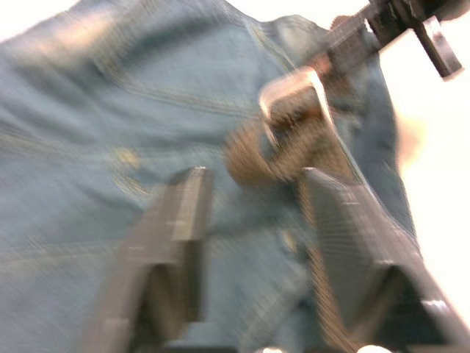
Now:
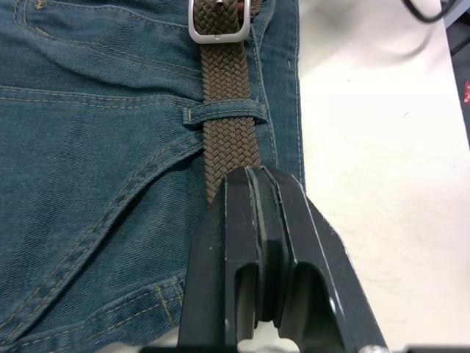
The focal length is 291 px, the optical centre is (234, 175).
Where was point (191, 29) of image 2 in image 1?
moved
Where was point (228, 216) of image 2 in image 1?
on the gripper
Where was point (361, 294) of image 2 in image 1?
on the gripper
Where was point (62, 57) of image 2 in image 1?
hidden
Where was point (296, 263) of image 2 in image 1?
on the gripper
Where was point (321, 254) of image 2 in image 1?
on the gripper
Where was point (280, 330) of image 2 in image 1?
on the gripper
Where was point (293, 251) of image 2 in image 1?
on the gripper
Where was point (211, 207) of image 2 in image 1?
on the gripper
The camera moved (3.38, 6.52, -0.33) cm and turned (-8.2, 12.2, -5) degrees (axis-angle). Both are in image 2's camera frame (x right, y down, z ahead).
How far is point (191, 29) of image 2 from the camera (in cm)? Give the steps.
Match in image 1: it moved, so can't triangulate
Depth ≈ 16.9 cm
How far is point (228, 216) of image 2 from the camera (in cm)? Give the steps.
Match in image 1: it moves with the camera, so can't triangulate
Depth ≈ 6.5 cm
